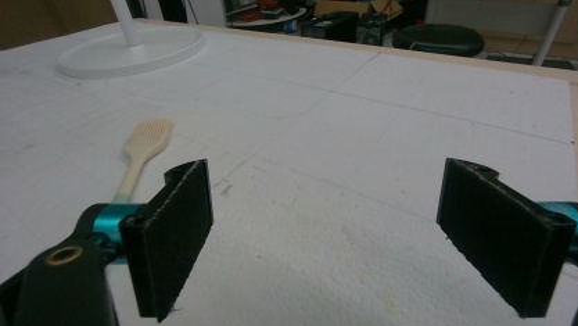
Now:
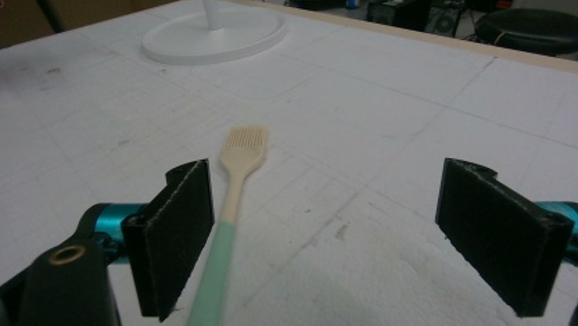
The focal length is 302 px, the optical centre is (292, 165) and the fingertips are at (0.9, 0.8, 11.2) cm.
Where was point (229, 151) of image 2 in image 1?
[133, 142]
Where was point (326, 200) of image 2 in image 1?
[217, 169]
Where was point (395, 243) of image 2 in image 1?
[271, 193]
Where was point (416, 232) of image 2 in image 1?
[290, 183]
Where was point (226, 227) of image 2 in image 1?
[121, 198]
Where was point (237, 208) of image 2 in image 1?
[135, 184]
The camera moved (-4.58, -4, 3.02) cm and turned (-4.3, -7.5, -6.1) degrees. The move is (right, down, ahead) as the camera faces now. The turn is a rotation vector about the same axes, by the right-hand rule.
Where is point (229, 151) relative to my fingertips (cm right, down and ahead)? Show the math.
Same point in image 1: (133, 142)
Lens distortion: small
Corrected for the turn = (133, 142) rotated by (4.3, 7.5, 6.1) degrees = (183, 107)
Disparity in x = 183 - 229 = -46 px
Pixels from centre = 183 - 292 = -109 px
Depth = (focal length · move right - pixels from centre · move ahead) / disparity = (302 · (-4.58) - (-109) · 3.02) / (-46) = (-1383.16 - (-329.18)) / (-46) = -1053.98 / (-46) = 22.9 cm
Right of the camera = (x - centre x) · depth / focal length = (229 - 292) · 22.9 / 302 = -4.8 cm
Down from the camera = (y - centre y) · depth / focal length = (151 - 165) · 22.9 / 302 = -1.1 cm
Offset = (right, down, depth) - fingertips = (-4.8, -1.1, 22.9) - (0.9, 0.8, 11.2) = (-5.7, -1.9, 11.7) cm
Would the fingertips close on that exact spot? no
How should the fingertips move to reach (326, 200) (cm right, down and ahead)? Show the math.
Same point in image 1: (217, 169)
Lens distortion: small
Corrected for the turn = (217, 169) rotated by (4.3, 7.5, 6.1) degrees = (259, 141)
Disparity in x = 259 - 326 = -67 px
Pixels from centre = 259 - 292 = -33 px
Depth = (focal length · move right - pixels from centre · move ahead) / disparity = (302 · (-4.58) - (-33) · 3.02) / (-67) = (-1383.16 - (-99.66)) / (-67) = -1283.5 / (-67) = 19.2 cm
Right of the camera = (x - centre x) · depth / focal length = (326 - 292) · 19.2 / 302 = 2.2 cm
Down from the camera = (y - centre y) · depth / focal length = (200 - 165) · 19.2 / 302 = 2.2 cm
Offset = (right, down, depth) - fingertips = (2.2, 2.2, 19.2) - (0.9, 0.8, 11.2) = (1.3, 1.4, 8.0) cm
Would the fingertips close on that exact spot? no
